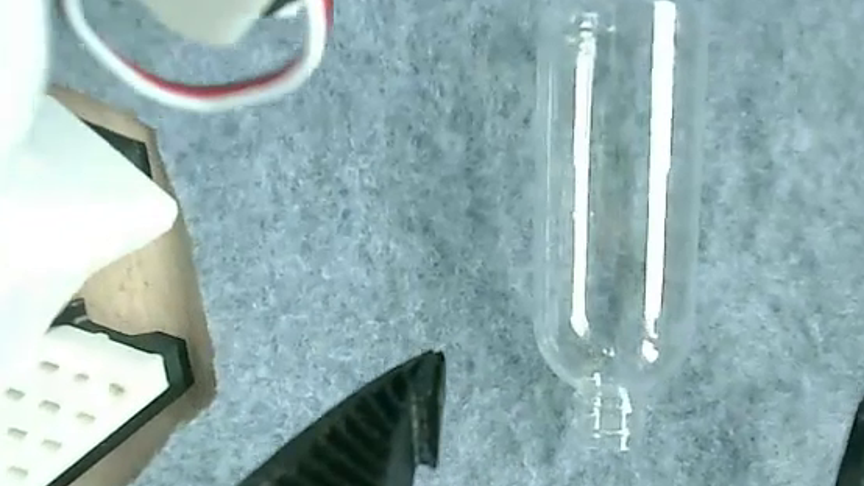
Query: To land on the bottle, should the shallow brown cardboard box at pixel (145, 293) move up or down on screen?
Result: up
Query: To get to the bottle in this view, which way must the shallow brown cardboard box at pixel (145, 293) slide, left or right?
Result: right
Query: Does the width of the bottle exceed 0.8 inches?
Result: yes
